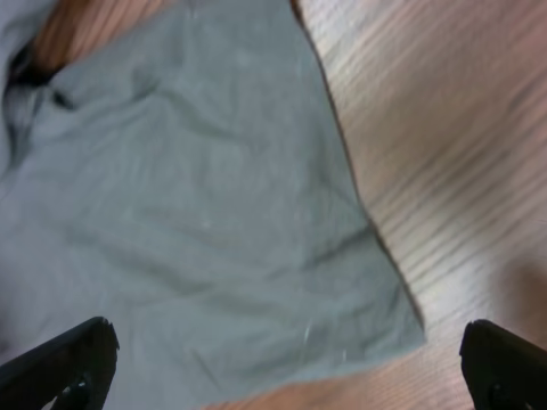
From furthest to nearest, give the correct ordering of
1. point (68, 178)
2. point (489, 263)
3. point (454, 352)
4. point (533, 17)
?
1. point (68, 178)
2. point (454, 352)
3. point (489, 263)
4. point (533, 17)

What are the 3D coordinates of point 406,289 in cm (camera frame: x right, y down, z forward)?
(9.6, 6.1, 26.3)

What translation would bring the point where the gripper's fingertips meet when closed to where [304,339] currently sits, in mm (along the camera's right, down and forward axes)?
(21, 72, 196)

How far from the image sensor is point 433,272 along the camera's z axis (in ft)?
0.834

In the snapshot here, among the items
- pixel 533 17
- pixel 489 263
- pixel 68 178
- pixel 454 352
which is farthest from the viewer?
pixel 68 178

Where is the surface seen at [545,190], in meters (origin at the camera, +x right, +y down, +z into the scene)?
(0.167, -0.009, 0.218)

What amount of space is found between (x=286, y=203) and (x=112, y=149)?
14.4 centimetres

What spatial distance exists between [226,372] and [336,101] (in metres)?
0.245

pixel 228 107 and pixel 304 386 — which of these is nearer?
pixel 228 107

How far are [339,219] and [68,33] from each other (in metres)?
0.234

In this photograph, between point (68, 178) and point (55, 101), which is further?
point (68, 178)

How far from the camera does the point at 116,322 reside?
1.155 ft

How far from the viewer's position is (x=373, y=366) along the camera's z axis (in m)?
0.271

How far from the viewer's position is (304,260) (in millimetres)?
273

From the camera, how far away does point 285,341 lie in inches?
11.71

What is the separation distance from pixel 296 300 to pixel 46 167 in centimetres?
23.4

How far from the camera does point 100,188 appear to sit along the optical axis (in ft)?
1.004

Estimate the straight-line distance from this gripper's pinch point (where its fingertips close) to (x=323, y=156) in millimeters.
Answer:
162

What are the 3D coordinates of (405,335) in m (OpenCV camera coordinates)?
(0.094, 0.093, 0.260)

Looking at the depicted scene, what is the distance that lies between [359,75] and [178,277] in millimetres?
213

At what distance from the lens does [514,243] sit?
0.764 feet

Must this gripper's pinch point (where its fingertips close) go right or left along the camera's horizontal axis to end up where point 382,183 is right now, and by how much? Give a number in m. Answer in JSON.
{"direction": "right", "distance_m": 0.069}

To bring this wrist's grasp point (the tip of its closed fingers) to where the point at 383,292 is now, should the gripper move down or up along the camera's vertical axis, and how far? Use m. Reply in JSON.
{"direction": "down", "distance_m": 0.027}

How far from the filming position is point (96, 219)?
1.045 ft

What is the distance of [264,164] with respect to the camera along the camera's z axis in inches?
10.18

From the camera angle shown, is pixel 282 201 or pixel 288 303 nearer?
pixel 282 201

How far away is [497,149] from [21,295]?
437 mm
